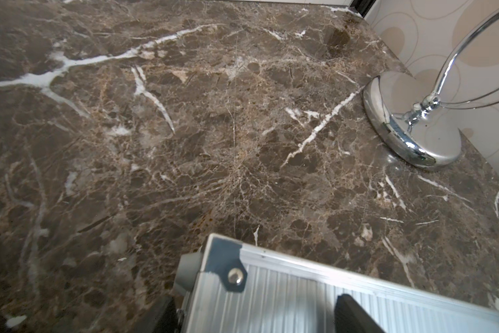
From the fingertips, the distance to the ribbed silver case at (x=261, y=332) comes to 0.01 m.
